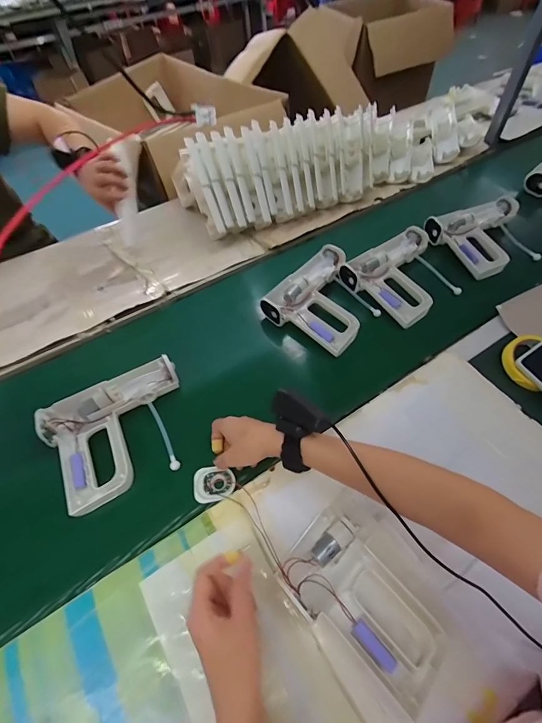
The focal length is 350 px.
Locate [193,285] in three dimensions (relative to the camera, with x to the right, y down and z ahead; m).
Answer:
(-0.166, -0.162, 0.745)

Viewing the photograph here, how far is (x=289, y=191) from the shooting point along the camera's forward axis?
2.759ft

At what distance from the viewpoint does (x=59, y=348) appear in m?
0.663

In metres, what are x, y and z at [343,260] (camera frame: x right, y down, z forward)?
(0.153, -0.214, 0.736)

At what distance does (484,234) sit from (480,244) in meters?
0.024

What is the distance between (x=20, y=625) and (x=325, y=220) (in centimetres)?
93.3

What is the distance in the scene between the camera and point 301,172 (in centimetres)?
84.8

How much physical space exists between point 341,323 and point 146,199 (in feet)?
2.703

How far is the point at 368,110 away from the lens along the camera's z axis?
90.0 cm

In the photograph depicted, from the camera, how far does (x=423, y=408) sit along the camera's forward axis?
0.552 meters

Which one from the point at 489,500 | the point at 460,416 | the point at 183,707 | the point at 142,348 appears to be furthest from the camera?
the point at 142,348

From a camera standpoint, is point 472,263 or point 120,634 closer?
point 120,634

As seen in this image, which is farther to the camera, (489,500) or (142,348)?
(142,348)

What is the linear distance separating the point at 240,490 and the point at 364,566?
0.598 ft

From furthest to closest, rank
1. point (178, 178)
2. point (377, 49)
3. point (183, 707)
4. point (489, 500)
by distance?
point (377, 49) → point (178, 178) → point (183, 707) → point (489, 500)

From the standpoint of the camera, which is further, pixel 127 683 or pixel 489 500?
pixel 127 683

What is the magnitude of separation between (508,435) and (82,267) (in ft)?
2.915

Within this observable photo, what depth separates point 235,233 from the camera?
2.827 feet

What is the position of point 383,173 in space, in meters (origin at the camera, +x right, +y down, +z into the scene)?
(0.309, -0.519, 0.963)

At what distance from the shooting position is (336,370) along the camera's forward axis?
674 millimetres

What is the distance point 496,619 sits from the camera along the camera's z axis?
1.267 ft

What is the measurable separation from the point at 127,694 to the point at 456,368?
0.613m

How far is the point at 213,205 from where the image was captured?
2.611 feet
